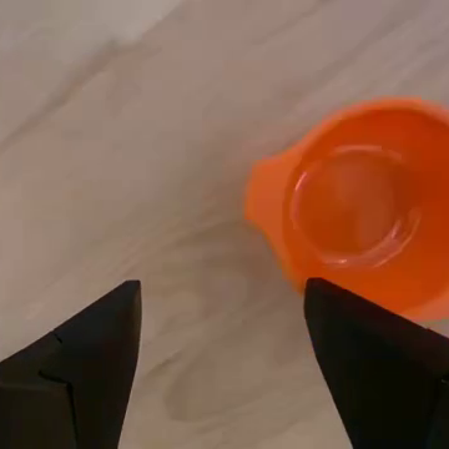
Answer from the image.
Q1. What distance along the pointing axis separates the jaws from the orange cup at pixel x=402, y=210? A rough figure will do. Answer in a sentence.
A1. Measured along the approach axis, the fingertips are short of the orange cup at pixel x=402, y=210 by 3 centimetres.

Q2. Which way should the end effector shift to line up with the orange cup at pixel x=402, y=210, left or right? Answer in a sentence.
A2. The side of the gripper that the orange cup at pixel x=402, y=210 is on is the right.

